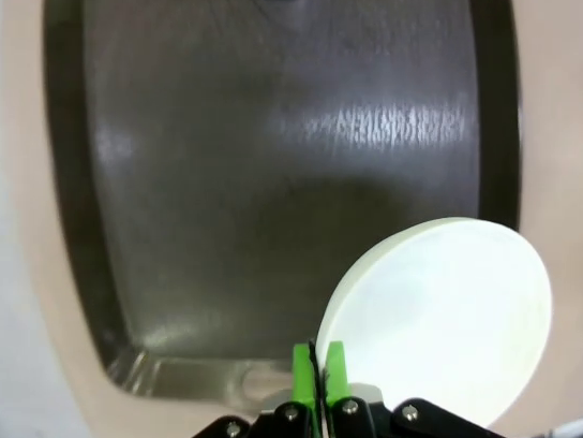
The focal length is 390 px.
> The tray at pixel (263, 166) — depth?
The tray at pixel (263, 166) sits about 23.3 centimeters away.
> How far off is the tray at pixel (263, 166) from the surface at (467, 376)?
I'd say 16.4 centimeters.
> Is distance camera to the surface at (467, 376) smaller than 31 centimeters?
yep
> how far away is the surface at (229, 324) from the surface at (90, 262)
Around 10.5 centimeters.
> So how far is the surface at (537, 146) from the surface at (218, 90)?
It comes to 22.8 centimeters.
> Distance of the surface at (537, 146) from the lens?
24.5 centimeters or so.
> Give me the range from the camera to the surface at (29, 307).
I'd say 24.9 centimeters.
